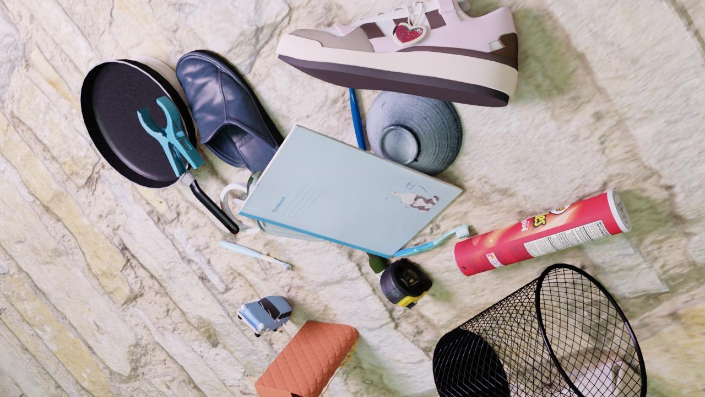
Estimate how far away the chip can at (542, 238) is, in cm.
64.6
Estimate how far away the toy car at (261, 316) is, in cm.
90.5
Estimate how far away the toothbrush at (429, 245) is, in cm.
74.4
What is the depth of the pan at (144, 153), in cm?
85.5
